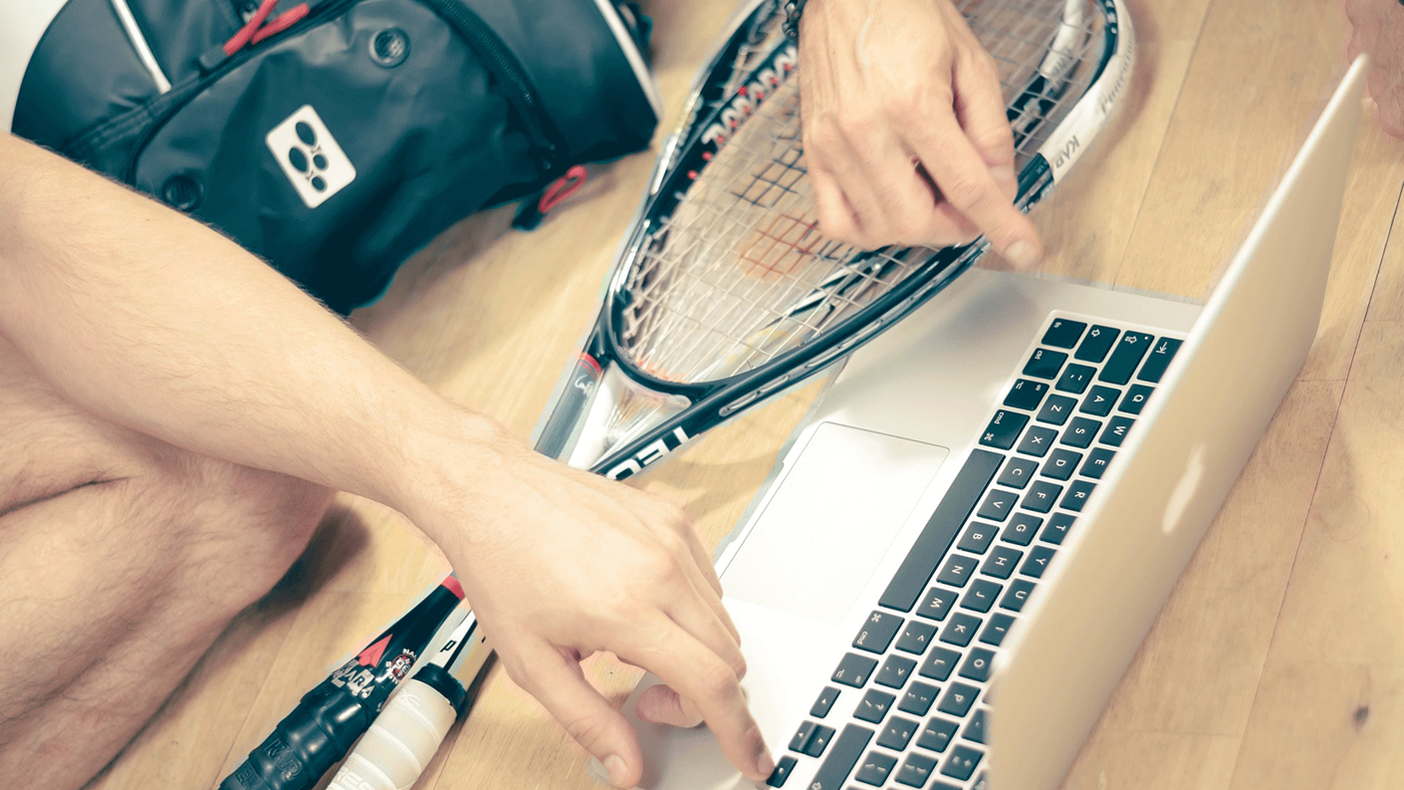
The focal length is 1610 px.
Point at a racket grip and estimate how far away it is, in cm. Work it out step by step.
Pixel: (304, 742)
Opposite edges: (219, 789), (359, 698)
Size in the image = √((359 − 219)² + (789 − 698)²) = 167 px
Real size ≈ 8.1 cm
Distance from the camera = focal length × real size ÷ size in the image = 1610 × 8.1 ÷ 167 = 78.1 cm
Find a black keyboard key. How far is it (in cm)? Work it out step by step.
Pixel: (941, 530)
Opposite edges: (890, 608), (1011, 438)
Size in the image = √((1011 − 890)² + (608 − 438)²) = 209 px
Real size ≈ 9.5 cm
Distance from the camera = focal length × real size ÷ size in the image = 1610 × 9.5 ÷ 209 = 73.2 cm
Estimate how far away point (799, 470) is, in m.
0.80
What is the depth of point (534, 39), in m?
0.97
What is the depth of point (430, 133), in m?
0.96
